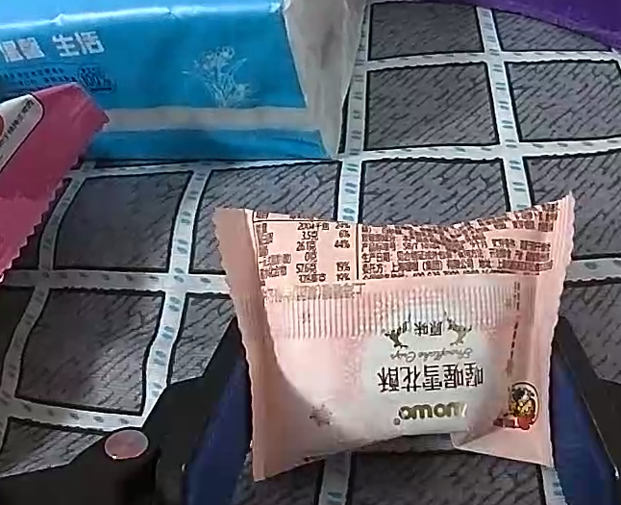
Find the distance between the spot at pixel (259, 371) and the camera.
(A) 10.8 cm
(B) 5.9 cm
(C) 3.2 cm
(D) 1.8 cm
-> (A)
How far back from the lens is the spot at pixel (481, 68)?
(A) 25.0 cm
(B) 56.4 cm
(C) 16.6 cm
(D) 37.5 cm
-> (C)
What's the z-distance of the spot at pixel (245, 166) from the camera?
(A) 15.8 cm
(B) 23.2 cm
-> (A)
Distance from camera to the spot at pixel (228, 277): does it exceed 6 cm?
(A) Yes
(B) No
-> (A)
